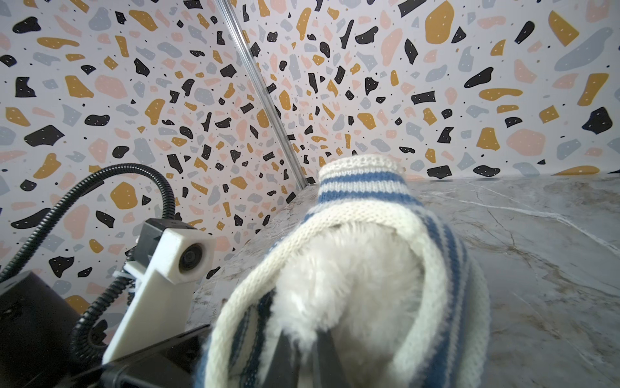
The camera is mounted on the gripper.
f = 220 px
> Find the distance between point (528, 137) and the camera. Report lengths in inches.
about 18 inches
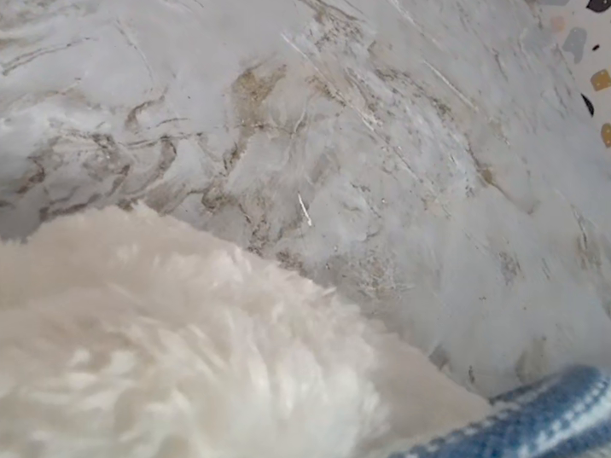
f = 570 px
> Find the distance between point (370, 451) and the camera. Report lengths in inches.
about 4 inches
